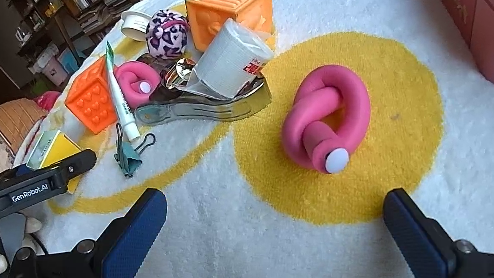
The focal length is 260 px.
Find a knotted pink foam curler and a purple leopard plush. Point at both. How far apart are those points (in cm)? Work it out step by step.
Knotted pink foam curler: pixel (312, 144), depth ≈ 10.9 cm
Purple leopard plush: pixel (167, 30), depth ≈ 23.9 cm
Gap in the image plane ≈ 15.8 cm
Depth gap = 23.9 - 10.9 = 13.0 cm
Straight-line distance = √(gap in the image plane² + depth gap²) = √(15.8² + 13.0²) = 20.5 cm
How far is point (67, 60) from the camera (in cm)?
232.6
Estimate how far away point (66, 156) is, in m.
0.182
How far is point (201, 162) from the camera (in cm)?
16.3
